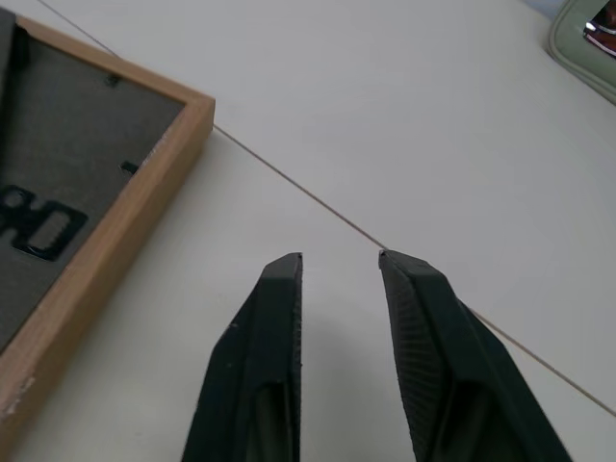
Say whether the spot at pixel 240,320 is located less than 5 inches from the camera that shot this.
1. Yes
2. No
1
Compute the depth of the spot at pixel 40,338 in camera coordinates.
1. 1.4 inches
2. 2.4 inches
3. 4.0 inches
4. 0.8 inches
3
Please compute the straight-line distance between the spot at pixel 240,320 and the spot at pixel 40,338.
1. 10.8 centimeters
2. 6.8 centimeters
2
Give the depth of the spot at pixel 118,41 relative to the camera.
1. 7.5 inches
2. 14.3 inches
1
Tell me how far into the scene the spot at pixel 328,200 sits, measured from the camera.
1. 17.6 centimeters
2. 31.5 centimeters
1
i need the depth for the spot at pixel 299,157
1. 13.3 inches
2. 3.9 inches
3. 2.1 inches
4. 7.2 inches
4
